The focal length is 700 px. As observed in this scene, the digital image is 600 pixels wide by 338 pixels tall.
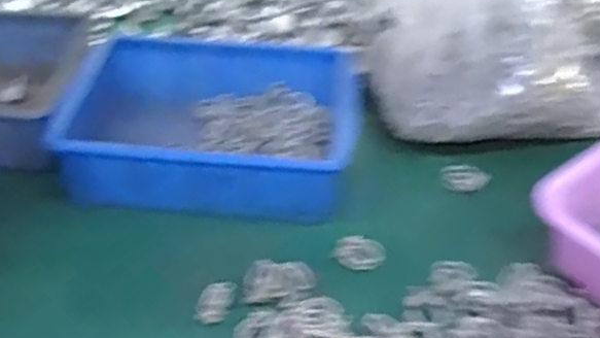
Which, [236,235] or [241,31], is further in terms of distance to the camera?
[241,31]

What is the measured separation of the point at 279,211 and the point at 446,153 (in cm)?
17.1

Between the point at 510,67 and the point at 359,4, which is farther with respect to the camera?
the point at 359,4

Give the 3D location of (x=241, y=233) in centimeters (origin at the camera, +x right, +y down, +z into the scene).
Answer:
(-5.1, 5.6, 60.9)

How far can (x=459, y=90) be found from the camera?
2.135 ft

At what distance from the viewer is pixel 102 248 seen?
59.6cm

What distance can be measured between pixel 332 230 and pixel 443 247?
9.4 cm

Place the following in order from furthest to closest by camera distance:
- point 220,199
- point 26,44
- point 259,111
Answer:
point 26,44 > point 259,111 > point 220,199

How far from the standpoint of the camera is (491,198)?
60.4 centimetres

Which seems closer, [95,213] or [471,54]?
[95,213]

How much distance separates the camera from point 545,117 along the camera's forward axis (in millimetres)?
643

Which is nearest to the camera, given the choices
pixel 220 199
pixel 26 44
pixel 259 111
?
pixel 220 199

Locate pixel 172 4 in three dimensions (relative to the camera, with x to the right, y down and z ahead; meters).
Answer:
(-0.155, -0.199, 0.843)

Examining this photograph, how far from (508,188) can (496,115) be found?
0.07 metres

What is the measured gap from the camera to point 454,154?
2.146 feet

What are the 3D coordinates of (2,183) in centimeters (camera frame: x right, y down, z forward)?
(-25.1, 1.3, 58.5)

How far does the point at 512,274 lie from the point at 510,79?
19.4cm

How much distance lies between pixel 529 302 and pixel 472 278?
0.04 meters

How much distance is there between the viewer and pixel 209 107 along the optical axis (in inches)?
25.99

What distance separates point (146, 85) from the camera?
0.66 meters

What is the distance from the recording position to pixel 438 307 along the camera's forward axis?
0.51 m

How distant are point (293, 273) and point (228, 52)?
25.8 centimetres

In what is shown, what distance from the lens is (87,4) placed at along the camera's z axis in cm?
81.7
